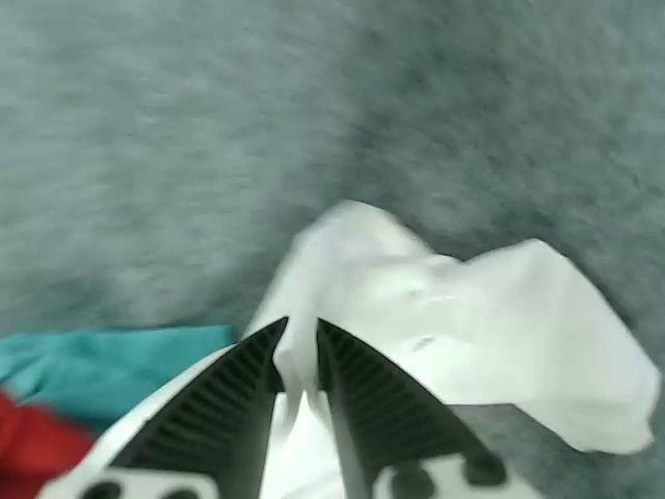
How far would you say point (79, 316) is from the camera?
262 mm

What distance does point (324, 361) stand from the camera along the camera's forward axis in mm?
118

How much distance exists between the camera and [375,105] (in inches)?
9.13

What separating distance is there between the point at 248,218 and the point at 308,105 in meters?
0.07

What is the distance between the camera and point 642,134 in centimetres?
21.9

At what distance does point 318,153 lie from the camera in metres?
0.24

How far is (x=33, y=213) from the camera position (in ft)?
0.85

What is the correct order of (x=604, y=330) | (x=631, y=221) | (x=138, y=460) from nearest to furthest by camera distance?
(x=138, y=460) → (x=604, y=330) → (x=631, y=221)

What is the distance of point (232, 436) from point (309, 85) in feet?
0.61

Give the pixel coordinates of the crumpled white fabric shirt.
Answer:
[467, 334]

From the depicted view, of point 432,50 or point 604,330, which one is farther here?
point 432,50

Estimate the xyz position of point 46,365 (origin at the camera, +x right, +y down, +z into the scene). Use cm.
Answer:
(-14.9, 6.0, 24.7)

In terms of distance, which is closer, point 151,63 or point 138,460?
point 138,460

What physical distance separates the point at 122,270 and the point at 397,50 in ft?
0.60

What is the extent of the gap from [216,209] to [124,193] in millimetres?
51

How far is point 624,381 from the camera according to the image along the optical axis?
0.19 meters

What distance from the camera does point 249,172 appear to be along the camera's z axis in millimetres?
244

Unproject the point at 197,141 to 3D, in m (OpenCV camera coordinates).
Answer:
(-0.069, -0.056, 0.245)
